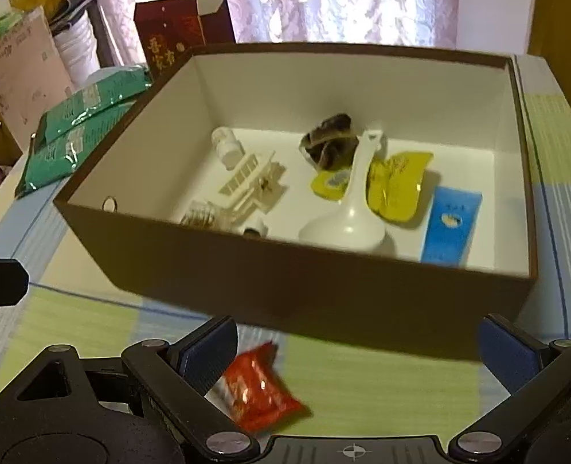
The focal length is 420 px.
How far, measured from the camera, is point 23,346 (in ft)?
1.185

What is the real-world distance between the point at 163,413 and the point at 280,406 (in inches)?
8.76

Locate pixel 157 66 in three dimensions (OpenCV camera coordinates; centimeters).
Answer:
(-17.0, -20.9, 50.6)

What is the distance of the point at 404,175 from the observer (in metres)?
0.377

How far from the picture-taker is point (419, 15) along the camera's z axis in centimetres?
130.5

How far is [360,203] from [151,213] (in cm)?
20.3

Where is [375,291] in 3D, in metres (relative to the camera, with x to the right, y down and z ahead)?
(0.052, 0.035, 0.243)

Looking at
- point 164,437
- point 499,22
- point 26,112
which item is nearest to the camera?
point 164,437

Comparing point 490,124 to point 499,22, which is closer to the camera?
point 490,124

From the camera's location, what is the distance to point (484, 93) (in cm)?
36.7

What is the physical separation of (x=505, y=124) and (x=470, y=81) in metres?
0.058

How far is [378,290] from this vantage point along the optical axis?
0.240m

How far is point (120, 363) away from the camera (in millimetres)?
88

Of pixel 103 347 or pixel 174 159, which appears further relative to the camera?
pixel 174 159

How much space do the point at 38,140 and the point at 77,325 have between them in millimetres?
345

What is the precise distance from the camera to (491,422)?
59 millimetres

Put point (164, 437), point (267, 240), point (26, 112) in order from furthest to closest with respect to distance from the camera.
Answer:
point (26, 112) > point (267, 240) > point (164, 437)

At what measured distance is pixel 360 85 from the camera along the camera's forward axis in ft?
1.348

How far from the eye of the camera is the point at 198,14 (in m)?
0.427

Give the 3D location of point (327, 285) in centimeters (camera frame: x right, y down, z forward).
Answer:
(2.5, 3.2, 25.3)

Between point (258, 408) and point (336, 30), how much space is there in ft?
4.819

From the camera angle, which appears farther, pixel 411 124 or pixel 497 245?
pixel 411 124

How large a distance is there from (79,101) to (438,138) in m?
0.525
